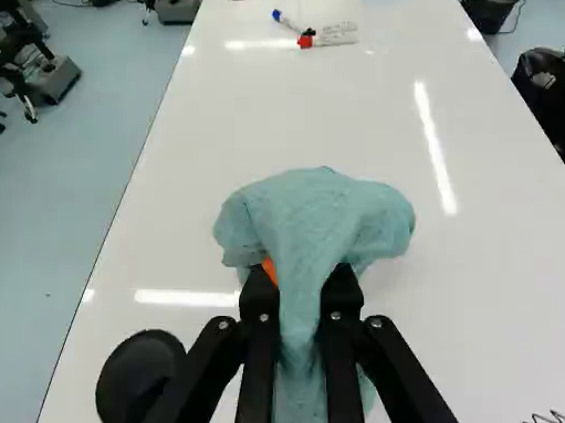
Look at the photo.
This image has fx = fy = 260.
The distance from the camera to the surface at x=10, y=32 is 63.6 inches.
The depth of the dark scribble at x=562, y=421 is 7.8 inches.
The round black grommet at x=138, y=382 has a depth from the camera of 9.7 inches.
